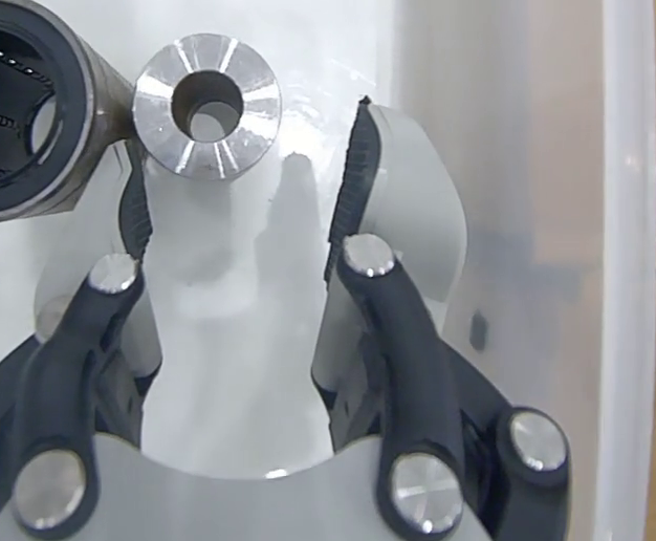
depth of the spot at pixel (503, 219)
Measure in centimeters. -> ~12.4cm
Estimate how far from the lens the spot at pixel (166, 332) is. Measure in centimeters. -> ~18.0cm
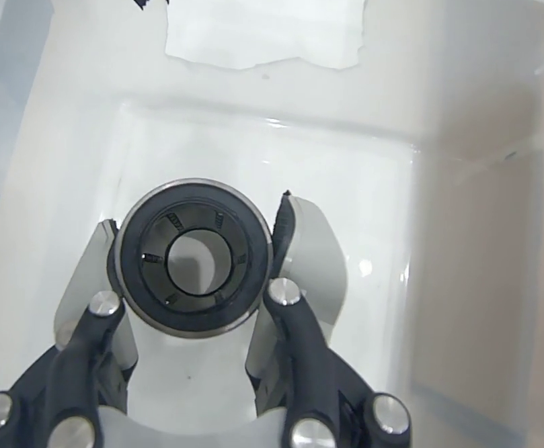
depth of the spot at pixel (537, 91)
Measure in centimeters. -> ~13.0cm
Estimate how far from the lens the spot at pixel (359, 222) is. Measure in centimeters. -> ~18.5cm
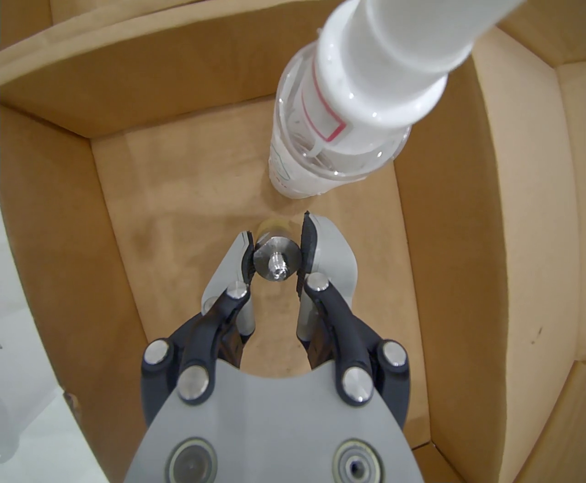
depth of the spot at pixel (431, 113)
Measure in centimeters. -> ~11.6cm
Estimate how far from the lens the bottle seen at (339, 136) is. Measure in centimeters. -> ~4.9cm
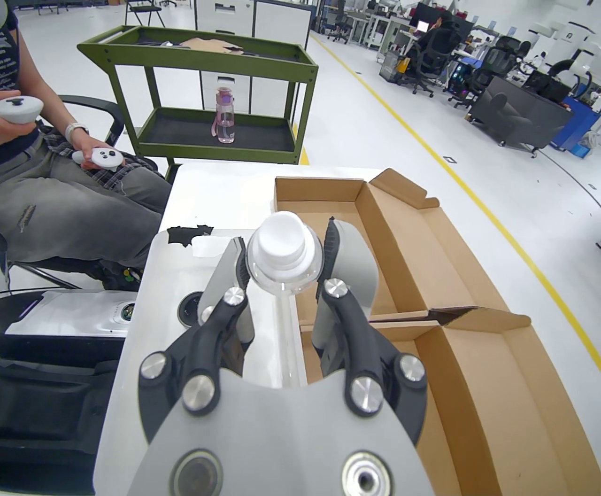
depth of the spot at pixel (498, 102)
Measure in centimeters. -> ~253.4cm
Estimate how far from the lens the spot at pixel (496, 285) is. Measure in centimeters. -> ~120.4cm
